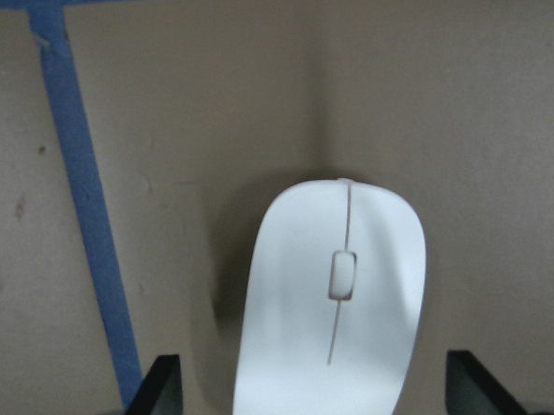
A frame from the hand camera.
the spot at pixel <303, 29> depth (from camera): 12.9 centimeters
the spot at pixel <301, 363> distance to camera: 14.6 centimeters
measured depth of the spot at pixel <541, 205>: 15.2 centimeters
farther from lens, the spot at pixel <528, 337> or the spot at pixel <415, 184>: the spot at pixel <528, 337>
depth to the spot at pixel <244, 290>: 15.9 centimeters
